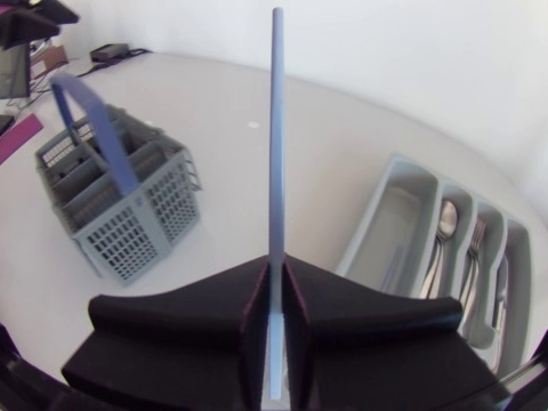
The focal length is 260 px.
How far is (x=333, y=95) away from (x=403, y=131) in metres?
0.200

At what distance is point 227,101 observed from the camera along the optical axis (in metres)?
0.559

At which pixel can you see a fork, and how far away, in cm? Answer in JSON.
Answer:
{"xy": [476, 242], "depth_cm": 30.5}

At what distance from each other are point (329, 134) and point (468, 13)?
0.433 metres

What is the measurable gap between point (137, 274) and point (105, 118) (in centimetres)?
19.0

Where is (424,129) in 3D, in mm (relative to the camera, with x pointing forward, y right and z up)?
(527, 359, 178)

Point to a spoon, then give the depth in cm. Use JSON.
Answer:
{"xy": [444, 220], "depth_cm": 32.0}

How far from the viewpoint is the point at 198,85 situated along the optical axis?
0.624m

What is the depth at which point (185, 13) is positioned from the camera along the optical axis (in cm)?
67.4

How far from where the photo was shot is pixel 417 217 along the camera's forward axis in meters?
0.346

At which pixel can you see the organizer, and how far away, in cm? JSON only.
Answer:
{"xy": [387, 233], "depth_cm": 33.3}

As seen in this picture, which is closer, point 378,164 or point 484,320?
point 484,320

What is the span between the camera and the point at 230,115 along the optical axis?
51.6 cm

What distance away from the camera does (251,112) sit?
52.7cm

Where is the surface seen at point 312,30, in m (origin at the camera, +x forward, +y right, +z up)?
(0.545, 0.095, 0.443)

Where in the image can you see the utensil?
[276, 137]

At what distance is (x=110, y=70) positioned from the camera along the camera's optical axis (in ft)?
2.559

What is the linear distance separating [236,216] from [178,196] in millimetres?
94

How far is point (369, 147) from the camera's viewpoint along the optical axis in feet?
1.512

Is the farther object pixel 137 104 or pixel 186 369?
pixel 137 104

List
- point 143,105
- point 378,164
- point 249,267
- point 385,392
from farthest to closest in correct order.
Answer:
point 143,105 > point 378,164 > point 249,267 > point 385,392
